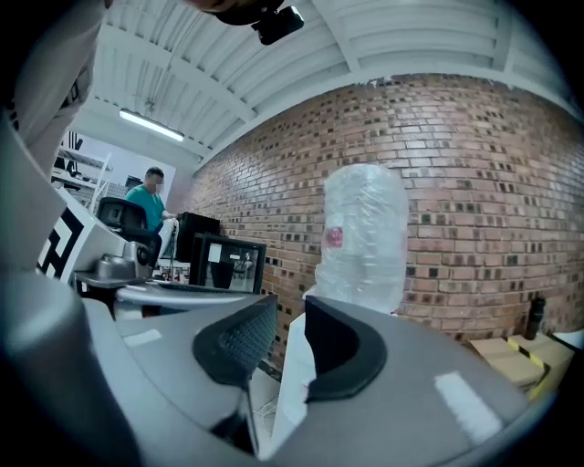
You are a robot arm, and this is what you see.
Query: What's the range from the camera to the spot at 392,257? Reply in plain English.
Result: That's 11.0 in.
Query: How far from the camera would you say the spot at 343,251 is? Reply in plain English.
Result: The spot at 343,251 sits about 12.8 in away.
Query: In terms of distance to the camera, which is greater: the spot at 349,183 or the spot at 272,354? Reply in plain English.
Result: It would be the spot at 272,354.
Query: Tell me: the spot at 419,270 or the spot at 280,333, which is nearer the camera? Reply in plain English.
Result: The nearer one is the spot at 419,270.
Query: Determine the distance from the spot at 349,183 to the spot at 280,333. Reply in plain English.
Result: Roughly 37.3 in.
Query: What distance is the spot at 204,231 from the camera at? Reply in plain English.
Result: It's 49.3 in away.
Query: How much is the distance from the spot at 419,270 to the spot at 343,251? Reply in plain English.
Result: ~18.3 in
